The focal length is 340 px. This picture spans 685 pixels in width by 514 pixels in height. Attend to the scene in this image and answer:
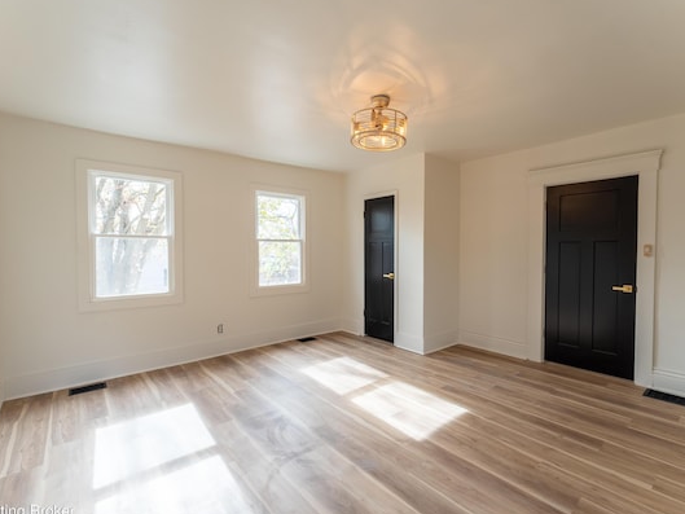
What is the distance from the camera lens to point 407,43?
2007mm

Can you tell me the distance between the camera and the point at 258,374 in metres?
3.65

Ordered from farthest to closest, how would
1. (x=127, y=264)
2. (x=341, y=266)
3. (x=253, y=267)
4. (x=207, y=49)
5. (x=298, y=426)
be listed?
(x=341, y=266) → (x=253, y=267) → (x=127, y=264) → (x=298, y=426) → (x=207, y=49)

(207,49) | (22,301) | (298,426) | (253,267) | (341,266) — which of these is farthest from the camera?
(341,266)

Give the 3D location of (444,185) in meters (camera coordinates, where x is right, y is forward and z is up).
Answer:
(1.38, 4.60, 0.96)

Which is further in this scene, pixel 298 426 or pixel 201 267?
pixel 201 267

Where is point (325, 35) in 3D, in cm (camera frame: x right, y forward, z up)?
(-10, 194, 125)

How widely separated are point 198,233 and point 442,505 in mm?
3641

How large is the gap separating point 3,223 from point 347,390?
11.4 feet

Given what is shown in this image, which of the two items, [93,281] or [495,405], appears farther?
[93,281]

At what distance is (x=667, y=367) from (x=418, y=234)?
2.74 metres

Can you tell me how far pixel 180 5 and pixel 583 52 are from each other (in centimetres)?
234

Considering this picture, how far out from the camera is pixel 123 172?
362 centimetres

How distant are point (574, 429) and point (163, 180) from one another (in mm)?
4570

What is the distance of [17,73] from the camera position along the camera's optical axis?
2.37m

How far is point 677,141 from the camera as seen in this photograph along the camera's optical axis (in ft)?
10.3

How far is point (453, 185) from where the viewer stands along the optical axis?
15.5ft

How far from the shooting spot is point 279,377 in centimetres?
358

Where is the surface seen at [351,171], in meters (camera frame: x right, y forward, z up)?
(0.14, 5.39, 1.35)

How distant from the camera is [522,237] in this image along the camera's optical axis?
4221 millimetres

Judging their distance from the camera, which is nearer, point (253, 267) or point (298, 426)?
point (298, 426)

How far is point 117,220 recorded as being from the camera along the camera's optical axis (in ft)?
12.0

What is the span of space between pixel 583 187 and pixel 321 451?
3771 mm
